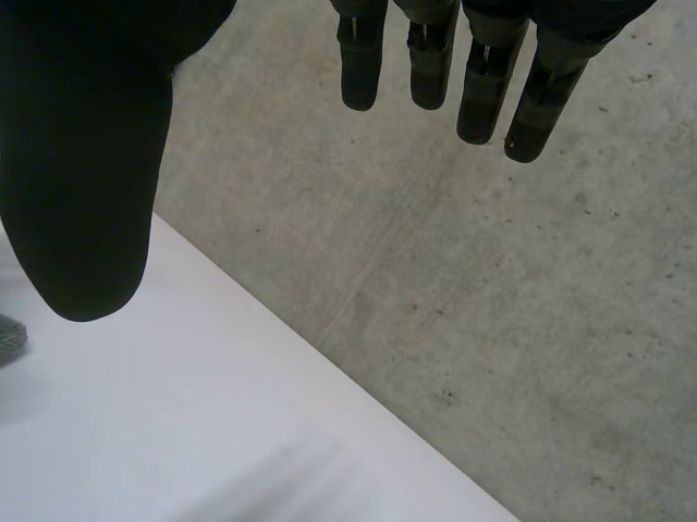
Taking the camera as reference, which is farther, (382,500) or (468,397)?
(468,397)

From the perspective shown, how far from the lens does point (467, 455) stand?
23.50 inches

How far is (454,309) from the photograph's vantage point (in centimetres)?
61.7

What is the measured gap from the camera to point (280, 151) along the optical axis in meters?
0.752

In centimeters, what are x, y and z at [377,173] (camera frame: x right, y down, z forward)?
(5.1, -13.2, 67.8)

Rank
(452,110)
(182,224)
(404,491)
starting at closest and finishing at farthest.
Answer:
(404,491), (452,110), (182,224)

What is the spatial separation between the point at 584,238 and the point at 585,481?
0.309 meters

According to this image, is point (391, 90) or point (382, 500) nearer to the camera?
point (382, 500)

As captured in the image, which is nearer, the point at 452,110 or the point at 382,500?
the point at 382,500

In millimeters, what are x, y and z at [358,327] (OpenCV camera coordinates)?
(22, 110, 673)

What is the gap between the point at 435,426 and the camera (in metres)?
0.617

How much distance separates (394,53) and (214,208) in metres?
0.417

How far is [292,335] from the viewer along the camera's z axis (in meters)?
0.688

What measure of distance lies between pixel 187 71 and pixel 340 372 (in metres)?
0.661

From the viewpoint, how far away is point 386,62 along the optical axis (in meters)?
0.682

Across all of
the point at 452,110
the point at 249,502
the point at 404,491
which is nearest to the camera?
the point at 249,502

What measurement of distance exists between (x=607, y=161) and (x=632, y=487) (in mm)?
408

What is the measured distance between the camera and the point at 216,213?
801mm

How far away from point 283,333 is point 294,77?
442mm

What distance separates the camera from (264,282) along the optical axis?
74.8 cm

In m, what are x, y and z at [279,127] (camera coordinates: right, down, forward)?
(-0.115, -0.229, 0.757)

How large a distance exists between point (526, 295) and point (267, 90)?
558mm

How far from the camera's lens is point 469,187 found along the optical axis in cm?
61.9
